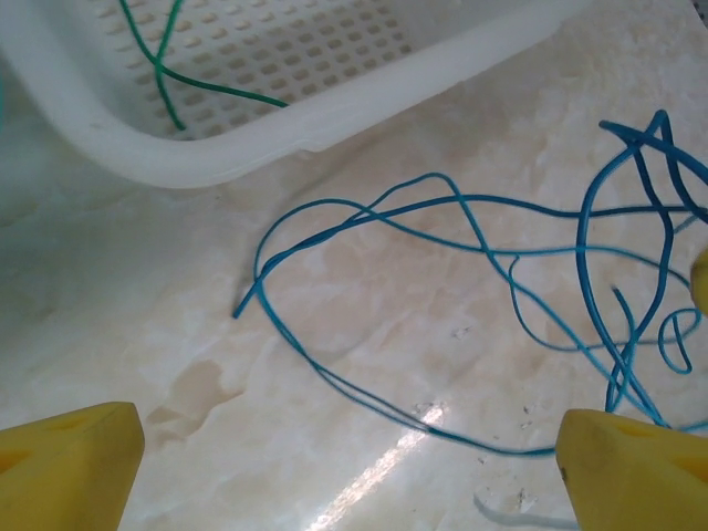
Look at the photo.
<question>What planar move lines the claw up with the white basket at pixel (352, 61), no forward motion, in m?</question>
<answer>The in-plane displacement between the gripper axis and the white basket amounts to 0.001 m right and 0.070 m up.</answer>
<question>How far should the end effector advance along its axis to be level with the white basket, in m?</question>
<answer>Moving straight along its axis, the tool tip reaches the level of the white basket after 0.227 m.</answer>
